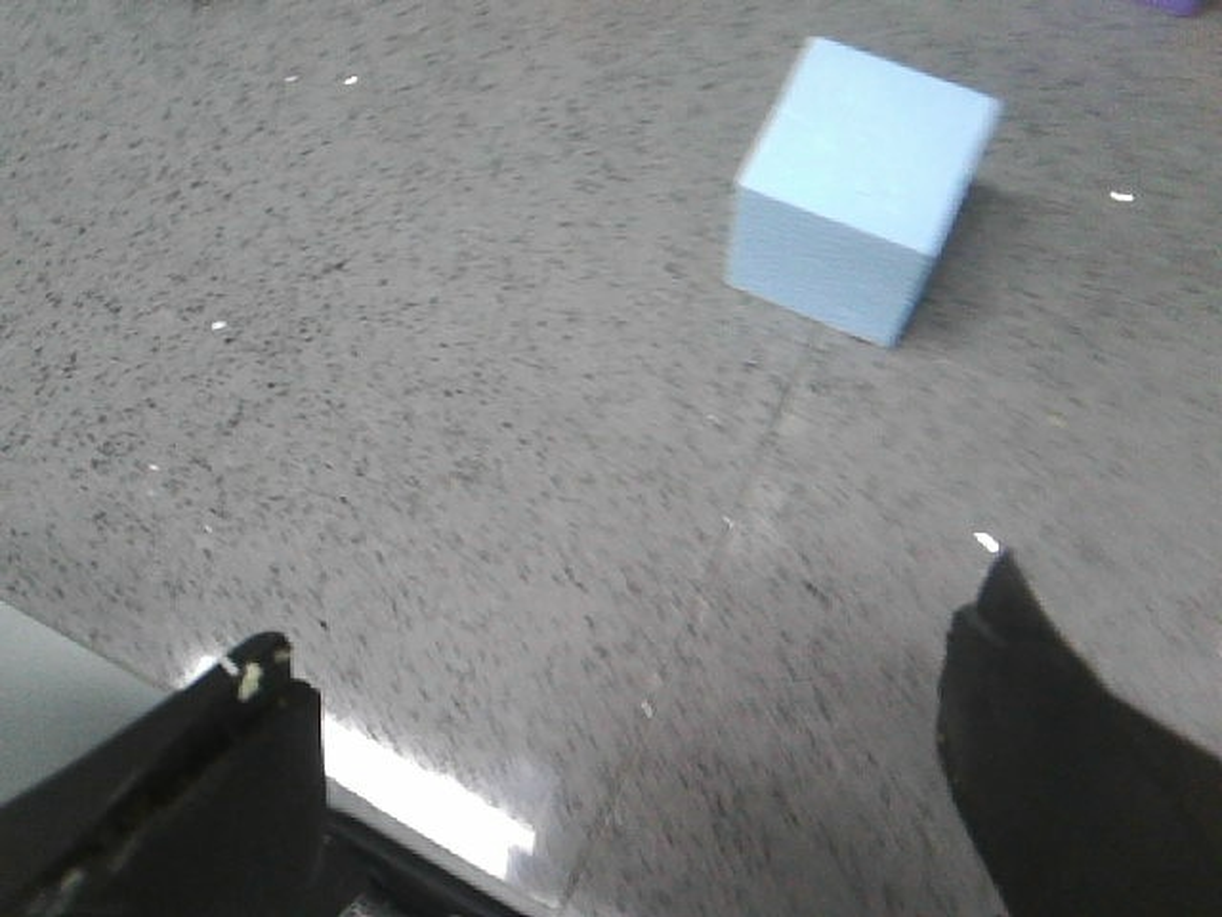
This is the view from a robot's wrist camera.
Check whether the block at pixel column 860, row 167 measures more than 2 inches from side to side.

Yes

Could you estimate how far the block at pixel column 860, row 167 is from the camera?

In camera coordinates, the block at pixel column 860, row 167 has a depth of 11.1 inches.

